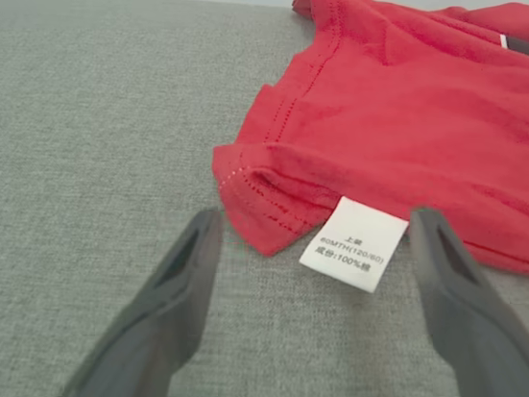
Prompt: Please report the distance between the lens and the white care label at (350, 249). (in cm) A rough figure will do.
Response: 16 centimeters

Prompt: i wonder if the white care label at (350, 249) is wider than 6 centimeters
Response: no

